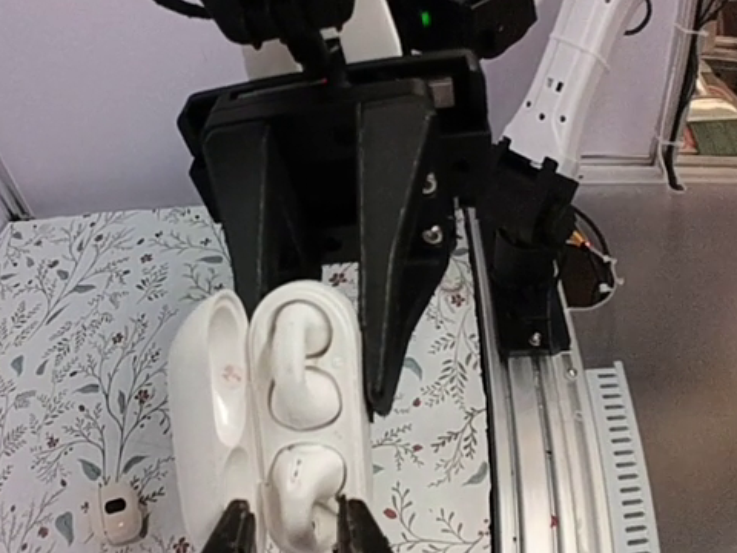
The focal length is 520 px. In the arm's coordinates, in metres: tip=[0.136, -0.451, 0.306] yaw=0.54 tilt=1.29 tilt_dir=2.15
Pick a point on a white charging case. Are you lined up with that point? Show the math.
White charging case: at (229, 438)
Where the gripper would land, going straight down: (300, 527)
Offset right in the image ≈ -0.011 m
Offset up in the image ≈ 0.013 m
Image right, in the arm's axes = (cos(yaw), sin(yaw)) = (cos(0.54), sin(0.54)) = (0.858, 0.514)
Image up, in the arm's axes = (-sin(yaw), cos(yaw)) = (-0.514, 0.858)
Move = offset right * image right + offset up * image up = -0.011 * (0.858, 0.514) + 0.013 * (-0.514, 0.858) = (-0.016, 0.005) m
Goal = tip + move = (0.136, -0.451) + (-0.016, 0.005) = (0.120, -0.446) m
Length of the move = sqrt((-0.016)^2 + 0.005^2) = 0.017 m
Lined up (within 0.02 m)? 0.017 < 0.02, so yes
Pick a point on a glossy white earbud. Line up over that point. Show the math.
Glossy white earbud: at (304, 403)
Where the gripper would land, going straight down: (300, 527)
Offset right in the image ≈ 0.003 m
Offset up in the image ≈ 0.021 m
Image right, in the arm's axes = (cos(yaw), sin(yaw)) = (cos(0.54), sin(0.54)) = (0.858, 0.514)
Image up, in the arm's axes = (-sin(yaw), cos(yaw)) = (-0.514, 0.858)
Move = offset right * image right + offset up * image up = 0.003 * (0.858, 0.514) + 0.021 * (-0.514, 0.858) = (-0.008, 0.020) m
Goal = tip + move = (0.136, -0.451) + (-0.008, 0.020) = (0.128, -0.431) m
Length of the move = sqrt((-0.008)^2 + 0.020^2) = 0.022 m
Lined up to begin with (within 0.02 m)? 0.022 >= 0.02, so no
